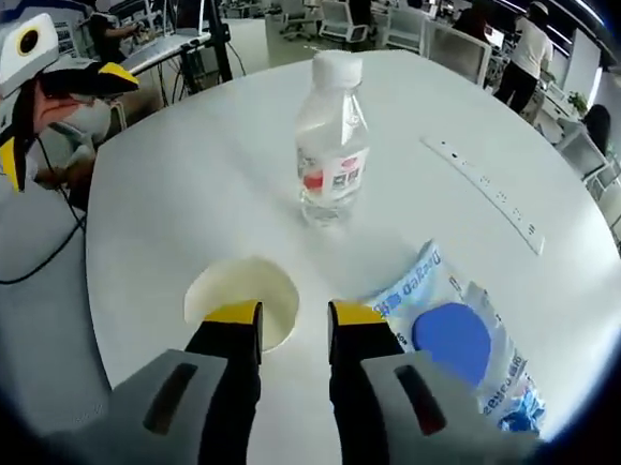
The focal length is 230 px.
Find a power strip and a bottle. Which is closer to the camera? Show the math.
Power strip: at (441, 148), depth ≈ 31.9 cm
Bottle: at (331, 126), depth ≈ 14.5 cm
Compare the depths: 14.5 < 31.9
Answer: bottle
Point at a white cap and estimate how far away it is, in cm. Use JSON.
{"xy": [336, 69], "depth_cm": 11.7}
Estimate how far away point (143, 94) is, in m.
1.16
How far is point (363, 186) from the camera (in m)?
0.28
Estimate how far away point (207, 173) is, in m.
0.31
